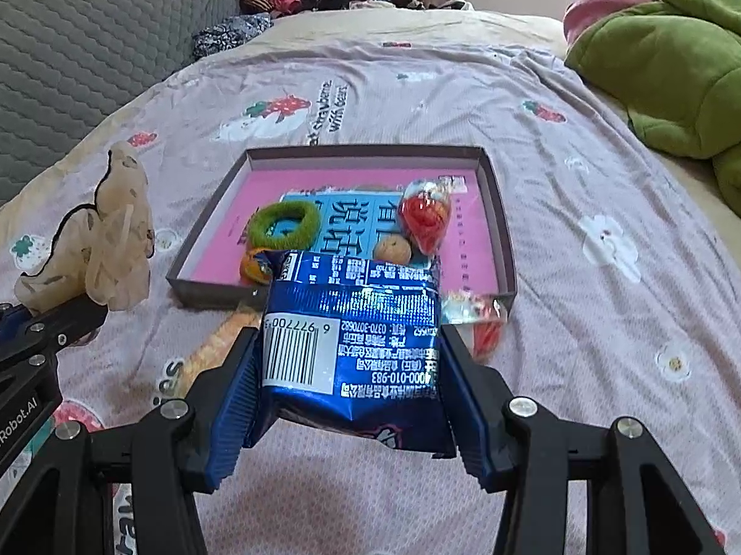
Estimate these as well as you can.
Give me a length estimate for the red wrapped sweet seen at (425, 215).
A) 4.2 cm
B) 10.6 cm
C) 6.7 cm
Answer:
C) 6.7 cm
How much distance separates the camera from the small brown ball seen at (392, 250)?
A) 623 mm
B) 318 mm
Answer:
B) 318 mm
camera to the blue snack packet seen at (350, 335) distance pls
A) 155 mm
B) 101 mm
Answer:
B) 101 mm
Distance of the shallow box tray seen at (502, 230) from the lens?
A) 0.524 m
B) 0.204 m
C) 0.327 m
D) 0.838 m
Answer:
C) 0.327 m
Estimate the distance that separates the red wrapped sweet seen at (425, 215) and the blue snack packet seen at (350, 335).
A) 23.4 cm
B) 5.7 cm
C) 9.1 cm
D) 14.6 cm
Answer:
A) 23.4 cm
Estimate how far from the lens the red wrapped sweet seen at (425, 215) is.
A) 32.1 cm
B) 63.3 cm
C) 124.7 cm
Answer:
A) 32.1 cm
